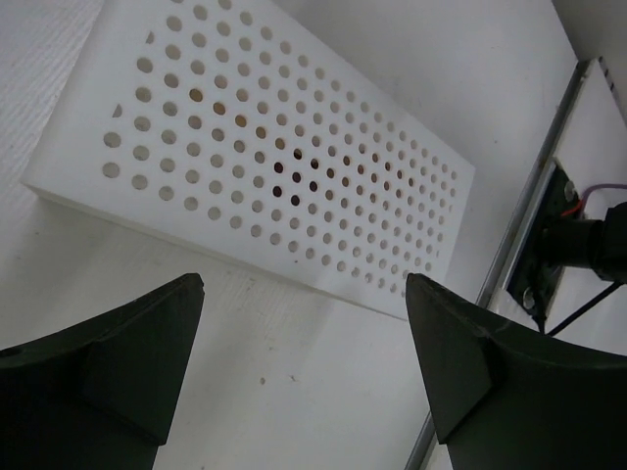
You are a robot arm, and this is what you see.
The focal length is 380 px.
side shift to align with the white perforated box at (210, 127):
31 millimeters to the left
the white perforated box distance along gripper axis:
33 millimeters
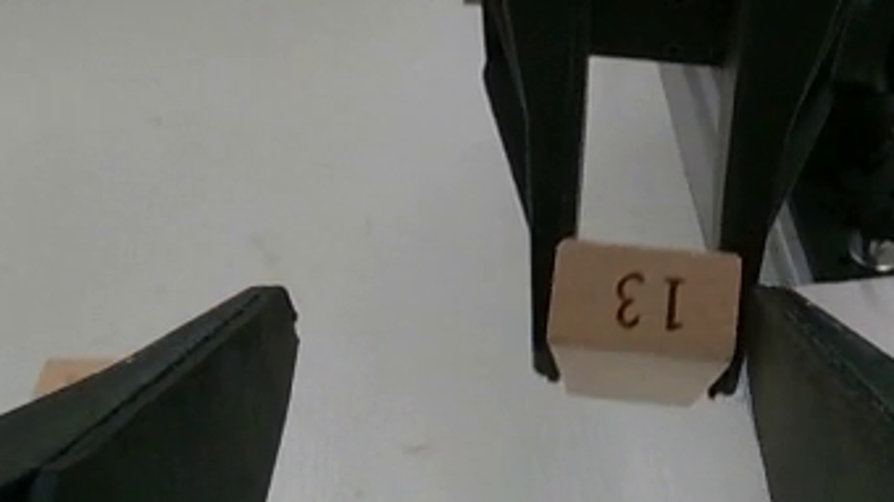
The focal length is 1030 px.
side shift to align with the numbered tan block at (640, 316):
18 millimeters to the right
